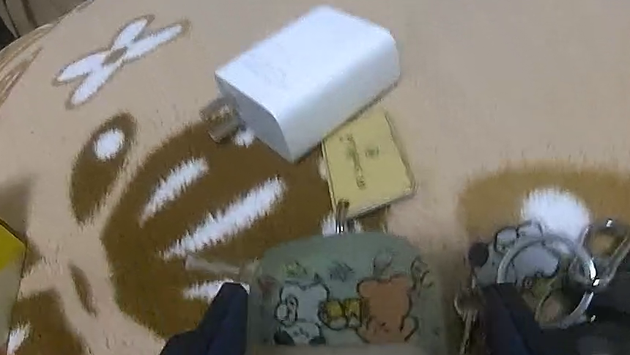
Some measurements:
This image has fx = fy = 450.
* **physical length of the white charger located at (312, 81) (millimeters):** 84
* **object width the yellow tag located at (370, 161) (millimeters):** 30
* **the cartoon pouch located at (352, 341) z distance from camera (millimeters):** 104
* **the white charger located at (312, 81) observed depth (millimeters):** 167
